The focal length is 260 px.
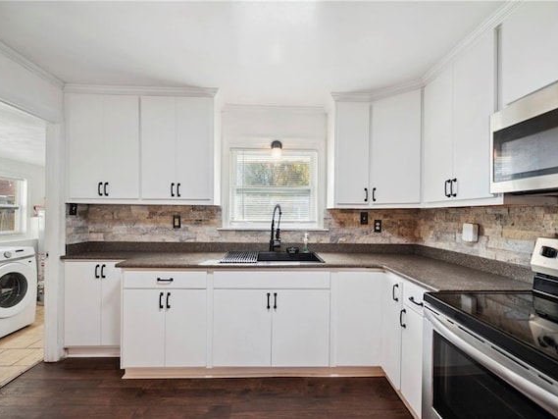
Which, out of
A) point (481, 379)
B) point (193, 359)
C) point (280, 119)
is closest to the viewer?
point (481, 379)

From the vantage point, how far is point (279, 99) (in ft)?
8.24

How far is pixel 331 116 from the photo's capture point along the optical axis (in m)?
2.53

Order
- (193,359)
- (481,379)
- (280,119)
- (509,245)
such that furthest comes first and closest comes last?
1. (280,119)
2. (193,359)
3. (509,245)
4. (481,379)

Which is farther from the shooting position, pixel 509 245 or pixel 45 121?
pixel 45 121

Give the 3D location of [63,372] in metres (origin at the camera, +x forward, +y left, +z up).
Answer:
(2.11, 1.73, -1.31)

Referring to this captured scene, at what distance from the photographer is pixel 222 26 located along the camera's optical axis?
153cm

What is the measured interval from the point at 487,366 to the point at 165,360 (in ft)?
6.64

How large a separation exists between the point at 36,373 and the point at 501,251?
355cm

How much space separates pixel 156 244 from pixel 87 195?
724mm

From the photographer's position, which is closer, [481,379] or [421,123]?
[481,379]

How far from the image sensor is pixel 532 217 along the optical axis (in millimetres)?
1537

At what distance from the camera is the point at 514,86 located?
1323mm

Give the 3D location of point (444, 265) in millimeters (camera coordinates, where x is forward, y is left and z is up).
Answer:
(2057, -1279, -432)

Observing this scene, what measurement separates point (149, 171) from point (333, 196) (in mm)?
1652

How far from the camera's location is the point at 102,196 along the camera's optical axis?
7.58ft

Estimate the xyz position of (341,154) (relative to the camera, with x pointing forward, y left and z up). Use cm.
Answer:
(237, -56, 49)

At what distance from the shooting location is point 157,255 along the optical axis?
2369mm

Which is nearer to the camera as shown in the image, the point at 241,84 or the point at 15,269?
the point at 241,84

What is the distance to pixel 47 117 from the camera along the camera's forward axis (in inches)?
84.0

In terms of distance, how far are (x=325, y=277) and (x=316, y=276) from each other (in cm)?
7

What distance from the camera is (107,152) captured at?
2.30m

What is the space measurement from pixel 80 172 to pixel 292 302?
213 centimetres
